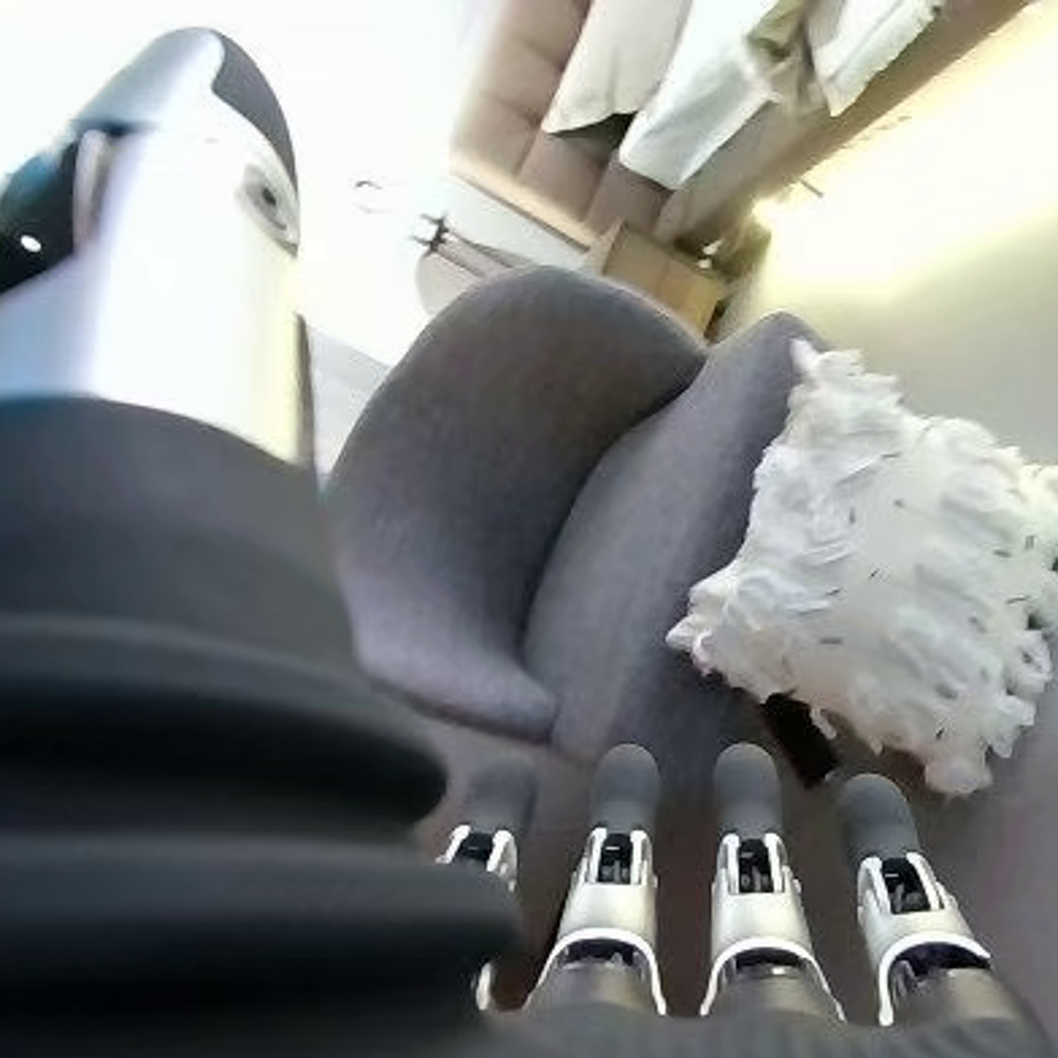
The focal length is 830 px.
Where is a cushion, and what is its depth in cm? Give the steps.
Position in the image: (894, 593)
Edges: (753, 510), (1046, 637)
Size in pixels = sqrt((1046 - 753)^2 + (637 - 510)^2) = 319 px
True size: about 35.1 cm
Depth = focal length * true size / size in pixels = 830 * 35.1 / 319 = 91.3 cm
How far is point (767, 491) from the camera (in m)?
0.92
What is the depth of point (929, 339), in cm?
142.0
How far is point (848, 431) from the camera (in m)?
0.89
